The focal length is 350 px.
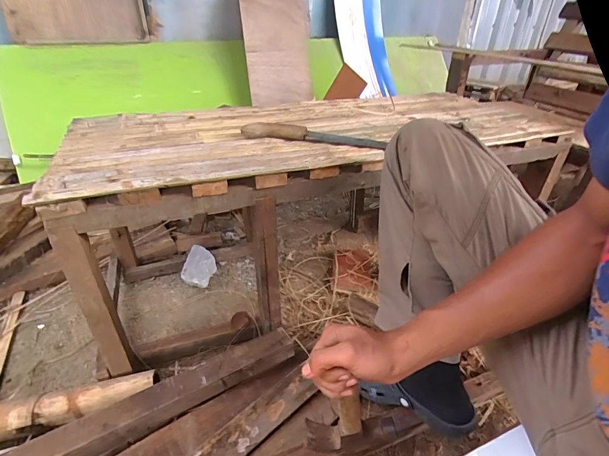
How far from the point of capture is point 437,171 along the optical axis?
0.48 m

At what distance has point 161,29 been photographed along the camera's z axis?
1.49 metres

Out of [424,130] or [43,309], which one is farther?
[43,309]

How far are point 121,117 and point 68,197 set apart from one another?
1.188 ft

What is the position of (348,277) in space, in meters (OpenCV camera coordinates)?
(0.128, 0.143, 1.019)

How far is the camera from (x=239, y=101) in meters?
1.84

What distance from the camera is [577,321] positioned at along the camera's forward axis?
388 millimetres

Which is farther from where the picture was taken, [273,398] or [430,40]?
[430,40]

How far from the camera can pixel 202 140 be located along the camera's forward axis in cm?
71.8

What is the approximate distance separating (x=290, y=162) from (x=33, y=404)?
631 millimetres

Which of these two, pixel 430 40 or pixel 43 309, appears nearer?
pixel 43 309

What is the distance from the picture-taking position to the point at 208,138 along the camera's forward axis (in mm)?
728

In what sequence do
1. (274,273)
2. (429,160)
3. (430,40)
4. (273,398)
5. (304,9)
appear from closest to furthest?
1. (429,160)
2. (273,398)
3. (274,273)
4. (304,9)
5. (430,40)

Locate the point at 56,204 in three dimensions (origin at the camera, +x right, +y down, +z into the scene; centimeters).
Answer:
(-35.2, -3.4, 50.0)

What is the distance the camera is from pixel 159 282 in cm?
96.8

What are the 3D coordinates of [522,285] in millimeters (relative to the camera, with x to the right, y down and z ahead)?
(231, 62, 375)

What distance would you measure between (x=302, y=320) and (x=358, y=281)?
20.8cm

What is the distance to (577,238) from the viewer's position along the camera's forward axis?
0.36 metres

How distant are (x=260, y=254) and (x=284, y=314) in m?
0.32

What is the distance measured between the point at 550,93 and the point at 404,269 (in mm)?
1183

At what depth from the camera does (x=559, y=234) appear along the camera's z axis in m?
0.38

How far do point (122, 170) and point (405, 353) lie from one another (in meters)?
0.51

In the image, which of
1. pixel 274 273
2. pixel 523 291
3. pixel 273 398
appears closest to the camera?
pixel 523 291
